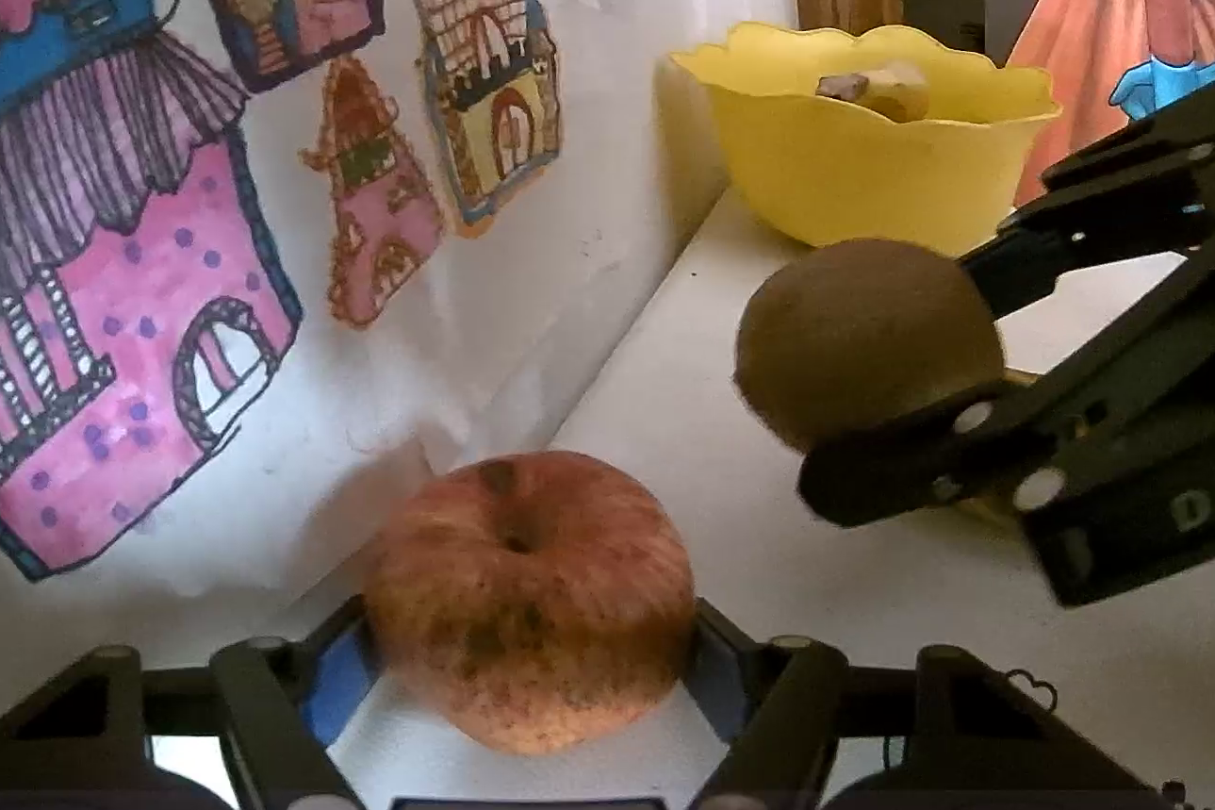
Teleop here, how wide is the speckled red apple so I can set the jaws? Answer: 6.2 centimeters.
